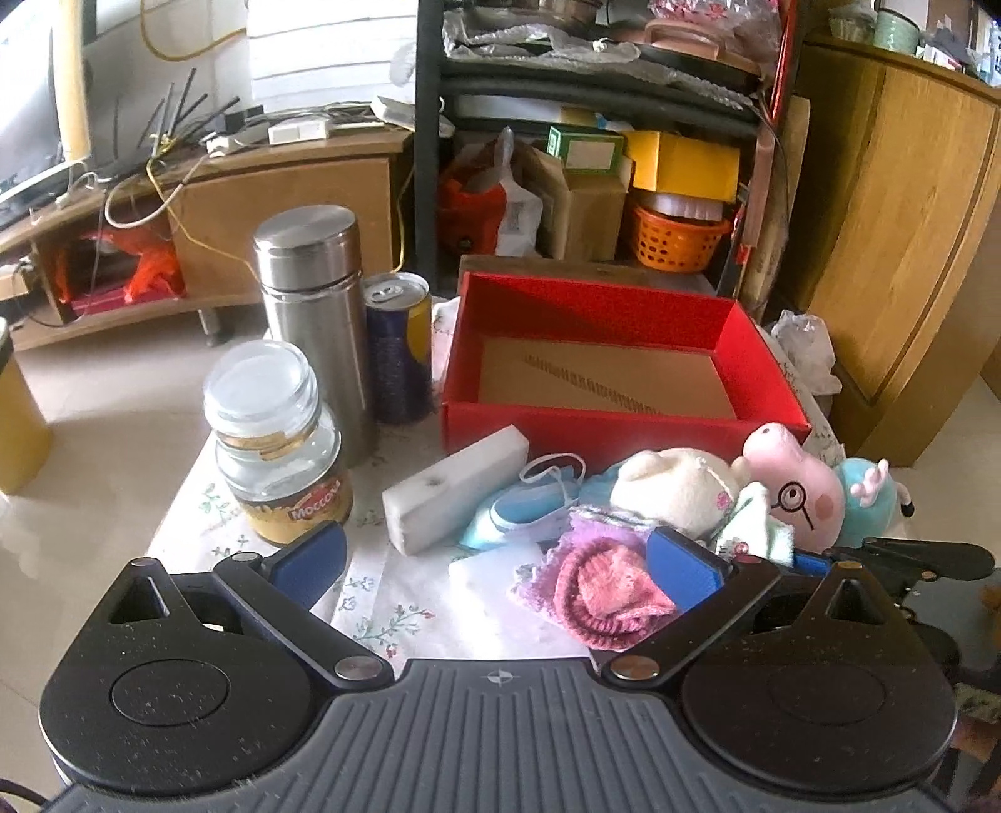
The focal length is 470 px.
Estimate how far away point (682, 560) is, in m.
0.111
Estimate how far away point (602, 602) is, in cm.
21.0
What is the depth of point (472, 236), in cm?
82.5
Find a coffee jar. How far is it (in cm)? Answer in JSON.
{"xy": [269, 419], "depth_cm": 21.4}
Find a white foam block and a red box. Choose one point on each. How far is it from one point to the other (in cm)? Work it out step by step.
White foam block: at (432, 503), depth ≈ 27.2 cm
Red box: at (502, 306), depth ≈ 45.5 cm
Offset in the image plane ≈ 16.8 cm
Depth offset = 45.5 - 27.2 = 18.3 cm
Total distance = √(offset in the image plane² + depth offset²) = √(16.8² + 18.3²) = 24.8 cm
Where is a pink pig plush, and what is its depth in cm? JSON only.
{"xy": [804, 486], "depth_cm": 27.1}
